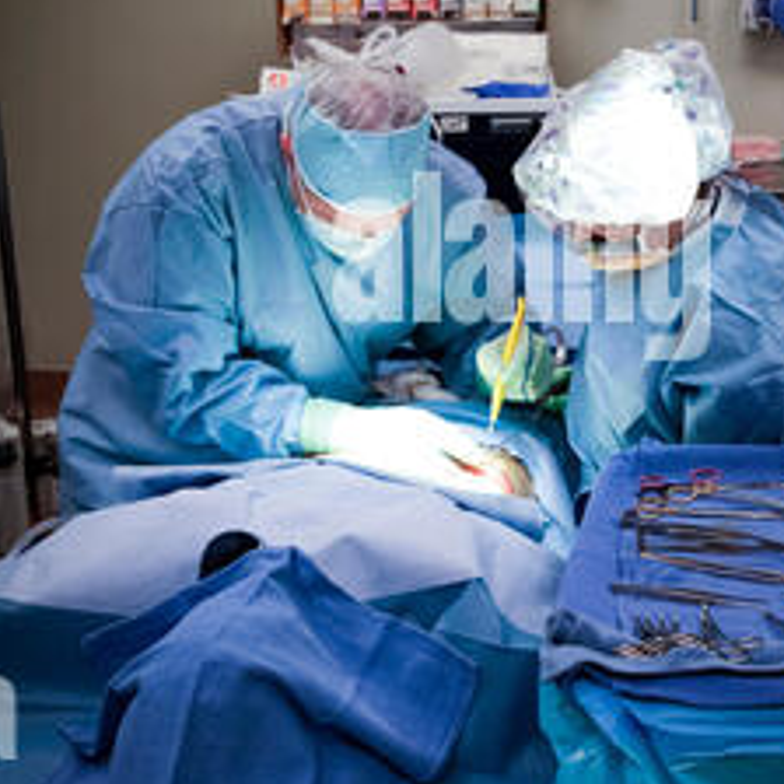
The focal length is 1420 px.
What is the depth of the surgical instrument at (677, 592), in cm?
146.6
